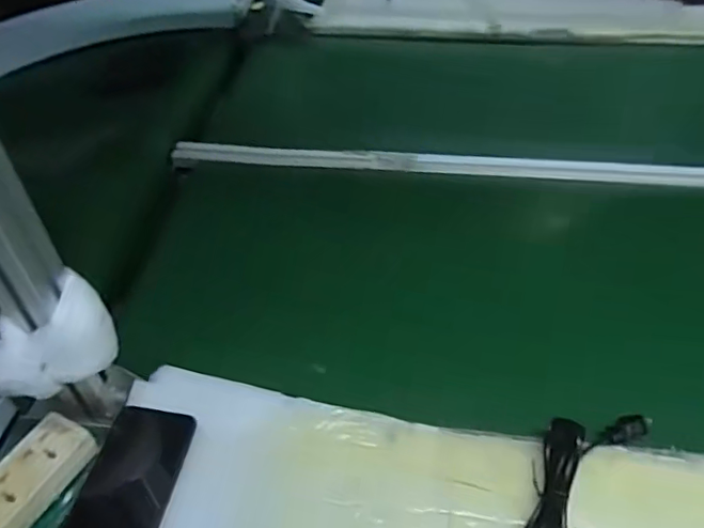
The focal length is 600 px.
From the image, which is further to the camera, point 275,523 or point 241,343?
point 241,343

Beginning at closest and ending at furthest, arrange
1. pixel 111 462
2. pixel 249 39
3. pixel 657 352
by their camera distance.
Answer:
pixel 111 462 < pixel 657 352 < pixel 249 39

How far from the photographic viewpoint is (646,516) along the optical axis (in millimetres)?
484

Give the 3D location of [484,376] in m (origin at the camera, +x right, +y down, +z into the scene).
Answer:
(0.182, 0.156, 0.828)

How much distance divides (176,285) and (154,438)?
0.183 m

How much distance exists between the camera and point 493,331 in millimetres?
839

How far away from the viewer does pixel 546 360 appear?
813mm

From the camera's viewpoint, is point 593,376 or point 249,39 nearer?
point 593,376

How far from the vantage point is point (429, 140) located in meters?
1.430

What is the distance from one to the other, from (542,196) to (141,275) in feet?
1.771

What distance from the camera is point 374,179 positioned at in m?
0.850

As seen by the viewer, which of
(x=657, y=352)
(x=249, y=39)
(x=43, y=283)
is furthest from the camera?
(x=249, y=39)

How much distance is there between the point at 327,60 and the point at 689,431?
940 millimetres

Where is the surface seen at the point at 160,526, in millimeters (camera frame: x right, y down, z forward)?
(-159, 218, 488)

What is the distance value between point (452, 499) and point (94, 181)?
61.4 cm

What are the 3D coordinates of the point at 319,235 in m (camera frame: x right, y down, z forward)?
(-0.045, -0.039, 0.828)

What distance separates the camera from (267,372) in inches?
30.67

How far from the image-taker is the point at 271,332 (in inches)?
31.13

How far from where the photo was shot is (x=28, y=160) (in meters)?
0.754

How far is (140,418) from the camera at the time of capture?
0.596 m

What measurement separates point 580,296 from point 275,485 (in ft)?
1.633

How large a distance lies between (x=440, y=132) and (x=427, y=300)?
2.153 ft

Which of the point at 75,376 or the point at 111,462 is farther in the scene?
the point at 111,462
